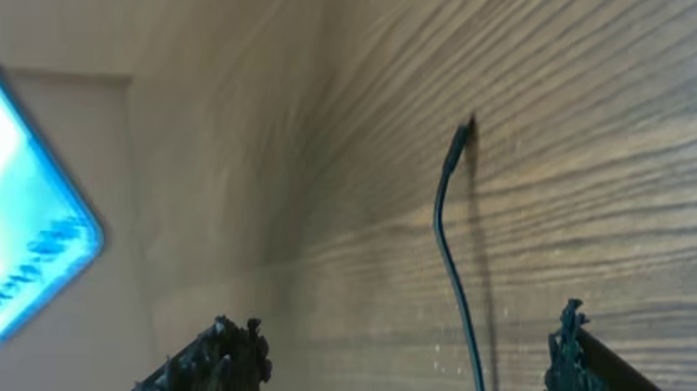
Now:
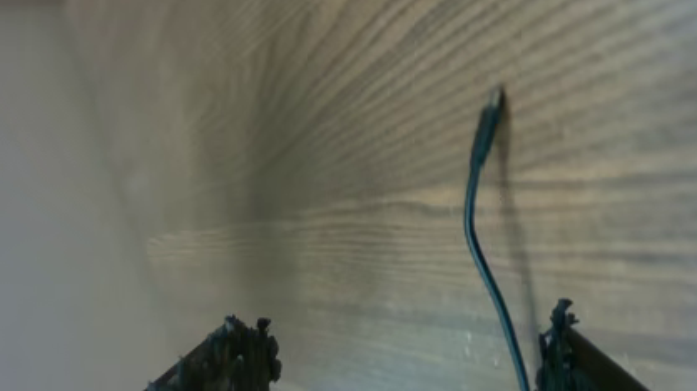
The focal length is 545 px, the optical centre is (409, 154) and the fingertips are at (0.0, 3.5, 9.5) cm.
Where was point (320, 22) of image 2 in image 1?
[342, 79]
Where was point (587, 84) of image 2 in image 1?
[532, 103]
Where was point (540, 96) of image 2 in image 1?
[500, 117]
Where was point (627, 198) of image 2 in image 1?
[561, 192]
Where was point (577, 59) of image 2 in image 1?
[526, 85]
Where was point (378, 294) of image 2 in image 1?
[364, 322]
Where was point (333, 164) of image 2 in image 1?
[340, 200]
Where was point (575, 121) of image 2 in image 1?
[524, 134]
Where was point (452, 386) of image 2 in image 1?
out of view
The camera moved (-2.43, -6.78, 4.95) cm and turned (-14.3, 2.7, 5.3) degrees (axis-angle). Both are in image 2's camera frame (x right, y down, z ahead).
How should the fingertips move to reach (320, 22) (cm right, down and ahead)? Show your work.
In image 1: (342, 79)
Lens distortion: small
Corrected for the turn = (342, 79) rotated by (14.3, -2.7, -5.3) degrees = (296, -60)
Parallax in y = -60 - 22 = -82 px
Pixels from centre = -60 - 154 = -214 px
Depth = (focal length * move down - pixels from centre * move ahead) / parallax = (545 * (-6.78) - (-214) * 4.95) / (-82) = (-3695.1 - (-1059.3)) / (-82) = -2635.8 / (-82) = 32.1 cm
Right of the camera = (x - centre x) * depth / focal length = (320 - 409) * 32.1 / 545 = -5.2 cm
Down from the camera = (y - centre y) * depth / focal length = (22 - 154) * 32.1 / 545 = -7.8 cm
From the fingertips = (right, down, depth) - fingertips = (-5.2, -7.8, 32.1) - (0.0, 3.5, 9.5) = (-5.2, -11.3, 22.6) cm
Between the fingers? no
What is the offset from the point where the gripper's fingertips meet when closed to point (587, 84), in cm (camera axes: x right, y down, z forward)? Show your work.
In image 1: (532, 103)
Lens distortion: small
Corrected for the turn = (532, 103) rotated by (14.3, -2.7, -5.3) degrees = (500, -50)
Parallax in y = -50 - 84 = -134 px
Pixels from centre = -50 - 154 = -204 px
Depth = (focal length * move down - pixels from centre * move ahead) / parallax = (545 * (-6.78) - (-204) * 4.95) / (-134) = (-3695.1 - (-1009.8)) / (-134) = -2685.3 / (-134) = 20.0 cm
Right of the camera = (x - centre x) * depth / focal length = (587 - 409) * 20.0 / 545 = 6.5 cm
Down from the camera = (y - centre y) * depth / focal length = (84 - 154) * 20.0 / 545 = -2.6 cm
From the fingertips = (right, down, depth) - fingertips = (6.5, -2.6, 20.0) - (0.0, 3.5, 9.5) = (6.5, -6.1, 10.5) cm
Between the fingers? no
